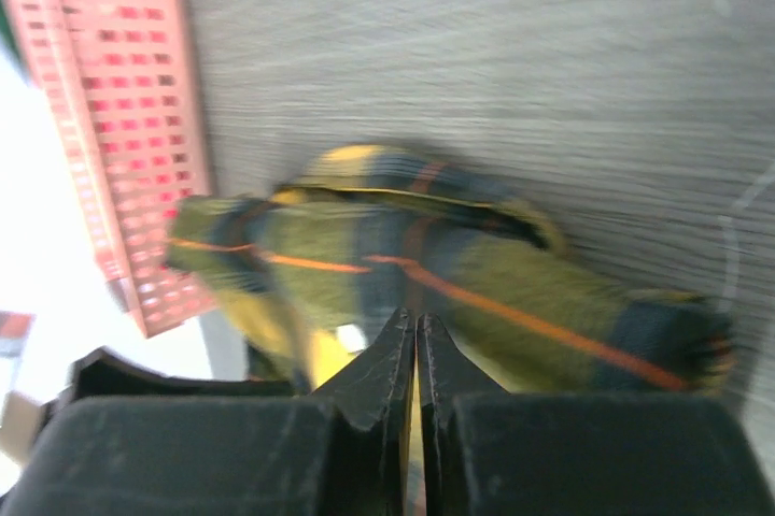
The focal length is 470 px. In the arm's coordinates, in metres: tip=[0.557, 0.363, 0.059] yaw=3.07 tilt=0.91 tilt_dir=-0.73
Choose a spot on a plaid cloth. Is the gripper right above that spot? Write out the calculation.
Plaid cloth: pixel (390, 231)
Spot straight below the gripper: (489, 285)
Error right in the image ≈ -0.016 m
Error up in the image ≈ 0.026 m
Image right, in the arm's axes = (cos(yaw), sin(yaw)) = (cos(3.07), sin(3.07)) = (-0.997, 0.072)
Image up, in the arm's axes = (-sin(yaw), cos(yaw)) = (-0.072, -0.997)
Move = error right × image right + error up × image up = -0.016 × (-0.997, 0.072) + 0.026 × (-0.072, -0.997) = (0.014, -0.027) m
Goal = tip + move = (0.557, 0.363) + (0.014, -0.027) = (0.571, 0.336) m
Length of the move = √(0.014² + (-0.027)²) = 0.030 m
Lined up (within 0.02 m)? 0.030 ≥ 0.02, so no
